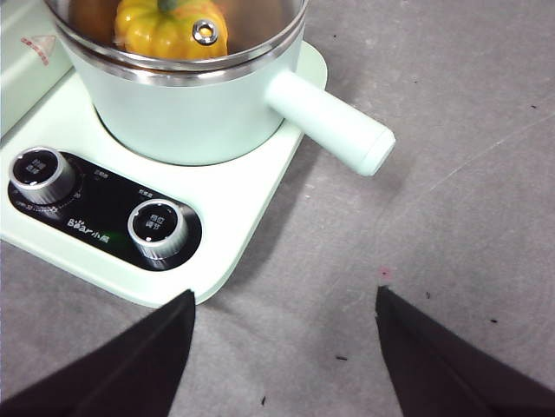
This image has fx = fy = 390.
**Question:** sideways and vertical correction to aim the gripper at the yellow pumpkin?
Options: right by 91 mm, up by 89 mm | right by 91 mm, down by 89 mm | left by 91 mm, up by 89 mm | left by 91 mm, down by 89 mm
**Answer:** left by 91 mm, up by 89 mm

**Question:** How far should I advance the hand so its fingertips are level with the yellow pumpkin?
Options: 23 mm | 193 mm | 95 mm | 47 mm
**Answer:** 193 mm

